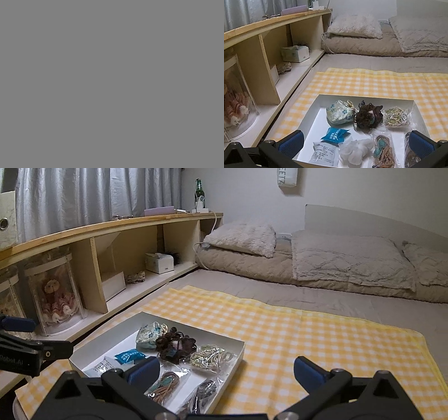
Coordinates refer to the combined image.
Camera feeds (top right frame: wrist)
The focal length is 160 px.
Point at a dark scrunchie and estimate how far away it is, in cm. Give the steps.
Position in the image: (369, 114)
Edge pixels: (365, 130), (372, 103)
Apparent size = √((372 - 365)² + (130 - 103)²) = 28 px
Real size ≈ 7.9 cm
Distance = focal length · real size / apparent size = 160 · 7.9 / 28 = 45.1 cm
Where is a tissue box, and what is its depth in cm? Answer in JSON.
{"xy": [295, 53], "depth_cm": 84.9}
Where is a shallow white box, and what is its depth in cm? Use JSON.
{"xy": [312, 109], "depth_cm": 45.9}
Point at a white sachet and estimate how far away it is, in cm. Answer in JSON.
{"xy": [324, 155], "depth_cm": 32.6}
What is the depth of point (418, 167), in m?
0.067
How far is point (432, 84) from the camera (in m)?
0.676
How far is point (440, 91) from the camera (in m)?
0.622
